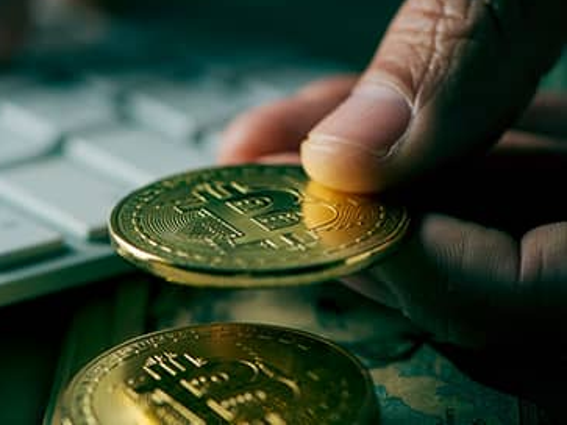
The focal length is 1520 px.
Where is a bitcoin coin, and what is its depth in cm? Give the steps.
Position in the image: (250, 227)
Endpoints: (110, 227), (403, 230)
Apparent size = sqrt((403 - 110)^2 + (230 - 227)^2) = 293 px
Actual size: about 3.8 cm
Distance = focal length * actual size / apparent size = 1520 * 3.8 / 293 = 19.7 cm
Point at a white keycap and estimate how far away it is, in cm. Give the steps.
Position in the image: (135, 155)
Endpoints: (67, 147), (211, 161)
Apparent size = sqrt((211 - 67)^2 + (161 - 147)^2) = 145 px
Actual size: about 2.5 cm
Distance = focal length * actual size / apparent size = 1520 * 2.5 / 145 = 26.2 cm
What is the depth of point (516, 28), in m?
0.220
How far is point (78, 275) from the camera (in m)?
0.218
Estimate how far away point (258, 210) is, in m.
0.205
